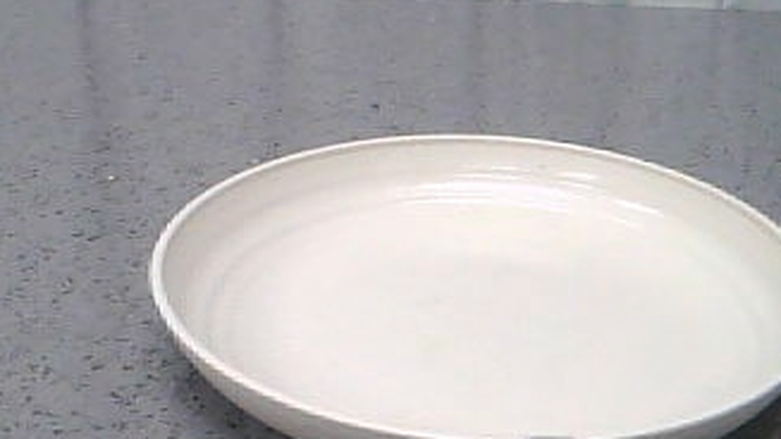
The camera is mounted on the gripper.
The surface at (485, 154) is 2.4 centimetres above the work surface.
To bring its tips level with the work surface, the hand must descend 10.8 centimetres.
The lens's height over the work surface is 18.6 centimetres.
